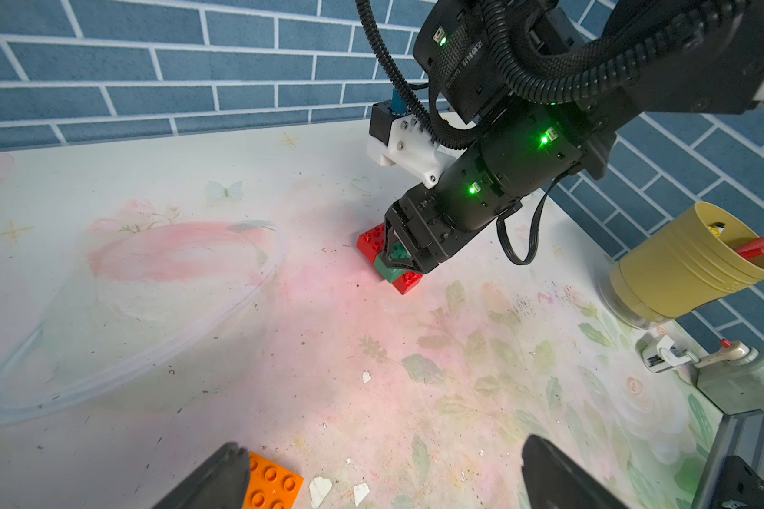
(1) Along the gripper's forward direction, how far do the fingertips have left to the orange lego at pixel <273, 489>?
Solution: Still 6.6 centimeters.
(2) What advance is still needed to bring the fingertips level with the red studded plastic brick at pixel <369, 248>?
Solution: 27.0 centimeters forward.
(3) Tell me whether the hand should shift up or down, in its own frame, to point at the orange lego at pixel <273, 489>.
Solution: It's down.
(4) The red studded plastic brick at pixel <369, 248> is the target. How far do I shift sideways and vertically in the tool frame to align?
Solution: You'd move 1.9 centimeters left and 4.2 centimeters down.
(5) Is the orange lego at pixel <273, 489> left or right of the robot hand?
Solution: Left, as far as I can tell.
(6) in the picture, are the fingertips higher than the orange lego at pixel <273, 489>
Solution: Yes.
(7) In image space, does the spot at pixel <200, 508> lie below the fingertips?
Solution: Yes.
